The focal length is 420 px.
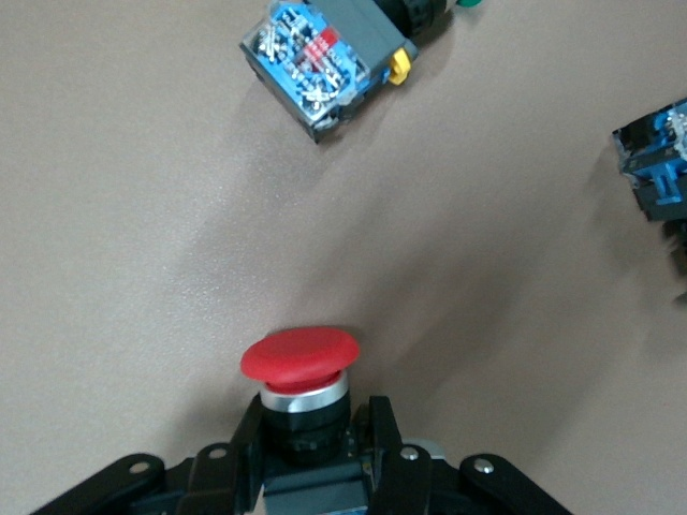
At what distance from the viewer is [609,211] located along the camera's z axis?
162 millimetres

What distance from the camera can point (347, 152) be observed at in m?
0.15

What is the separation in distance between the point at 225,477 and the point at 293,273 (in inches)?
2.86

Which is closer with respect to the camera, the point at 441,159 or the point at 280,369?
the point at 280,369

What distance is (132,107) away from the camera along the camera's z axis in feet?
0.48

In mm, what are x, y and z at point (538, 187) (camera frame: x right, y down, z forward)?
(74, -29, 159)

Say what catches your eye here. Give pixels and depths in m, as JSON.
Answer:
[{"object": "red button", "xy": [302, 363], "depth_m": 0.130}]

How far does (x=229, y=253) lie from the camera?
5.99 inches

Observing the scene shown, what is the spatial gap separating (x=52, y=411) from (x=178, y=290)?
0.206 ft

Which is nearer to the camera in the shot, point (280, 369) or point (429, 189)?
point (280, 369)

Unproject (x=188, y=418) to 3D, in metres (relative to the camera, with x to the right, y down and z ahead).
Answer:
(-0.059, 0.058, 0.154)

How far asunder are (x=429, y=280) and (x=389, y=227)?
25mm

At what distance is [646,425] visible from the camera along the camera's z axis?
0.17 metres

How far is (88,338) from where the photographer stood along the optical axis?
0.15m

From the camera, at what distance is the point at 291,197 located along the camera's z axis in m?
0.15

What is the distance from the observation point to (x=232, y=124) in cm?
15.0

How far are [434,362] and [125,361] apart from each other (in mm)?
115
